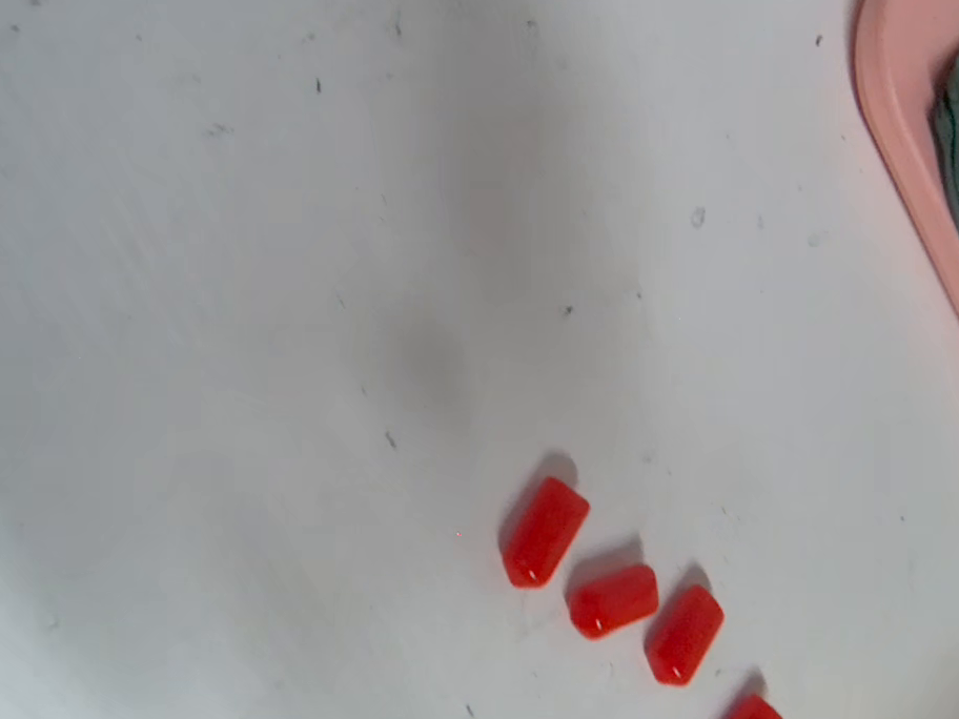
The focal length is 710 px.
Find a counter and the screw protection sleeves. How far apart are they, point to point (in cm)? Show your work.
Counter: pixel (8, 300), depth ≈ 12.0 cm
Screw protection sleeves: pixel (684, 636), depth ≈ 18.2 cm
Difference in the image plane ≈ 15.4 cm
Depth difference = 18.2 - 12.0 = 6.2 cm
Distance = √(difference in the image plane² + depth difference²) = √(15.4² + 6.2²) = 16.6 cm
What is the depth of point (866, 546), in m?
0.223
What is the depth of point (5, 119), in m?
0.118
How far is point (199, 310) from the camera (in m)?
0.133
